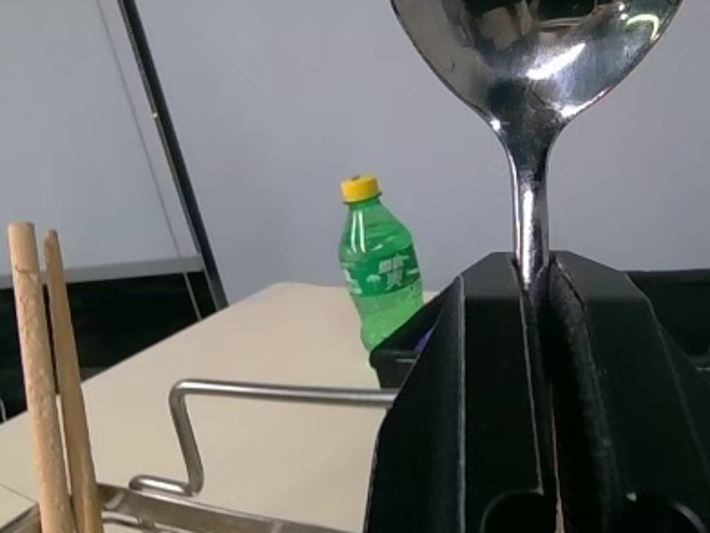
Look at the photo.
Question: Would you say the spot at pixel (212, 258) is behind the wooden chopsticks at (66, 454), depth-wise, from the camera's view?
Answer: Yes

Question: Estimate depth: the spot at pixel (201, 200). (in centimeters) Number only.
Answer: 113.1

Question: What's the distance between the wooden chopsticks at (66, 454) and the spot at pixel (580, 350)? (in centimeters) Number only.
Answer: 20.1

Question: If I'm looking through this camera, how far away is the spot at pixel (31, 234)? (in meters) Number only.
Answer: 0.240

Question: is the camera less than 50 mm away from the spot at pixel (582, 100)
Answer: No

